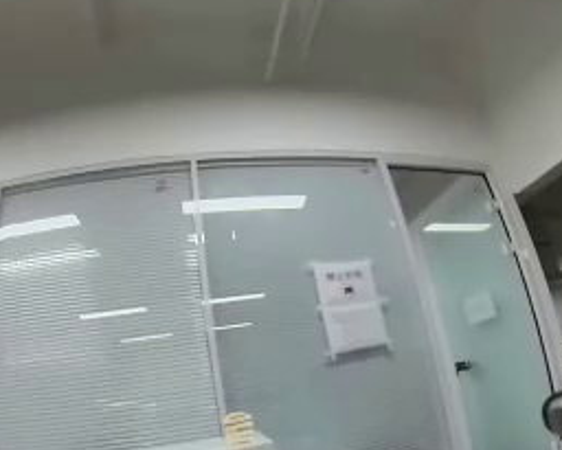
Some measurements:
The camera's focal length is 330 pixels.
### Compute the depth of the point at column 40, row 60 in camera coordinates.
Roughly 205.9cm.

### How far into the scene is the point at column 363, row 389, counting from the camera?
Its depth is about 133.6cm.

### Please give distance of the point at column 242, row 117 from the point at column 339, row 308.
Best guess: 123.7cm.

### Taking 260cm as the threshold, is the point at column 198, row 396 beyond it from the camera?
no

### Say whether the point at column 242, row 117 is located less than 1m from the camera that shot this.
no

